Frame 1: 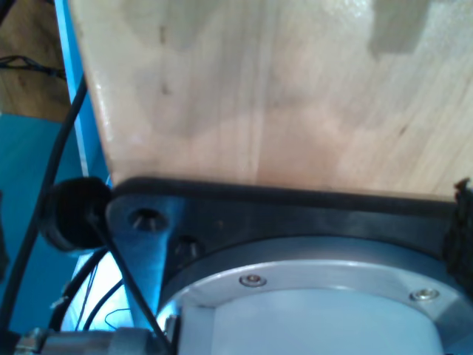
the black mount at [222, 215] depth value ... 13 cm.
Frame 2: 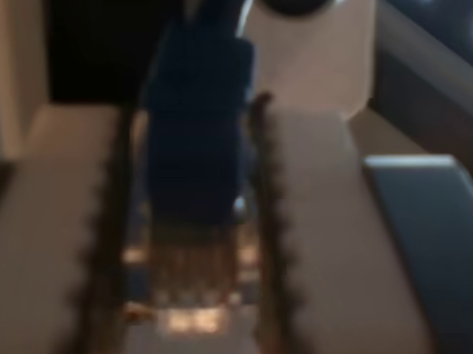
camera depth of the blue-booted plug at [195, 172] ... 11 cm.
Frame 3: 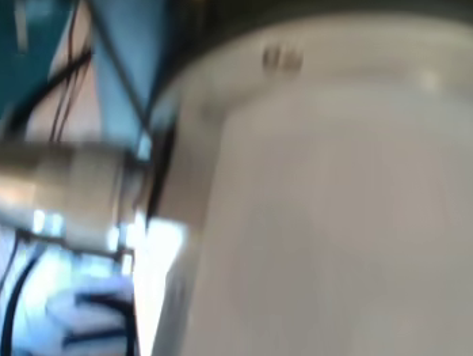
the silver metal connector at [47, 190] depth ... 19 cm.
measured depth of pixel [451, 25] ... 17 cm.
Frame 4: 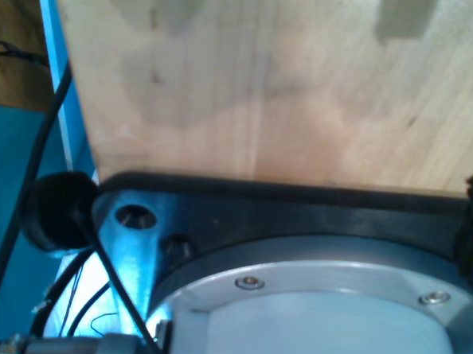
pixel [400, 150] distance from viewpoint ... 12 cm.
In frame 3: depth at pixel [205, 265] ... 17 cm.
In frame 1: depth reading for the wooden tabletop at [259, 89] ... 11 cm.
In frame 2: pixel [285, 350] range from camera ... 8 cm.
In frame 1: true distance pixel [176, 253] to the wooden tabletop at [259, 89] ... 7 cm.
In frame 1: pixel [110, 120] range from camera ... 12 cm.
